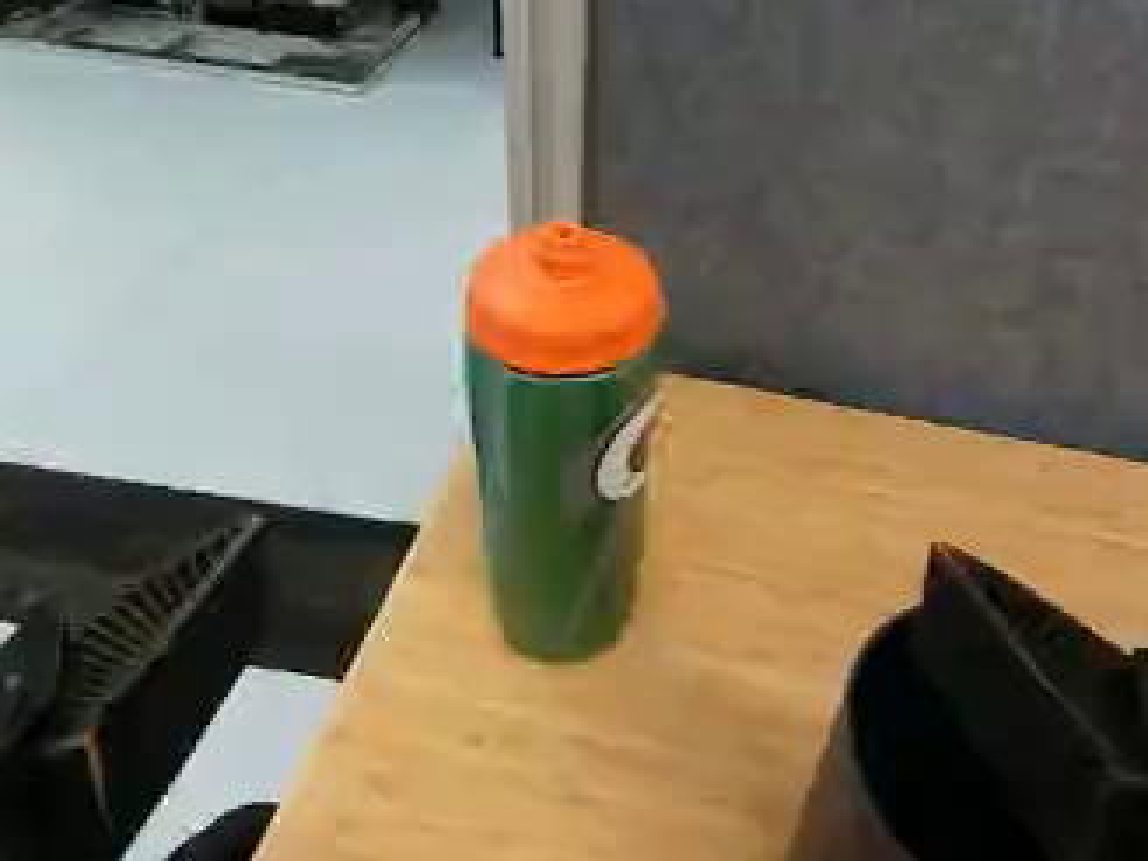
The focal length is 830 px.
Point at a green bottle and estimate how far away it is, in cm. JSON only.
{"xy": [565, 299], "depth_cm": 27.9}
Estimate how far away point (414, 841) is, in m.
0.347
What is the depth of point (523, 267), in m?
0.287
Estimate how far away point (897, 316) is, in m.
0.514
